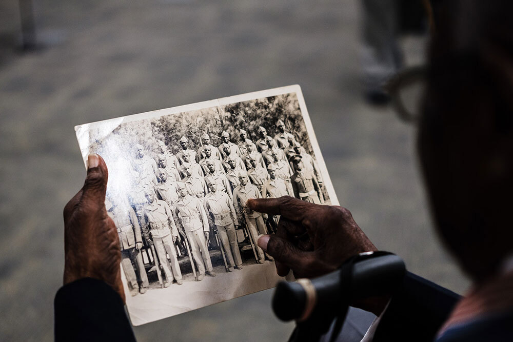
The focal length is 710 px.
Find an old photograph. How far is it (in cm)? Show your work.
Position in the image: (202, 194)
Edge pixels: (124, 290), (299, 87)
Apparent size = sqrt((299 - 124)^2 + (290 - 87)^2) = 268 px
True size: about 25.5 cm
Distance from the camera = focal length * true size / apparent size = 710 * 25.5 / 268 = 67.6 cm
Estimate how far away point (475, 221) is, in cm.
43.1
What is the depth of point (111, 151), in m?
0.67
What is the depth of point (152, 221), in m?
0.66
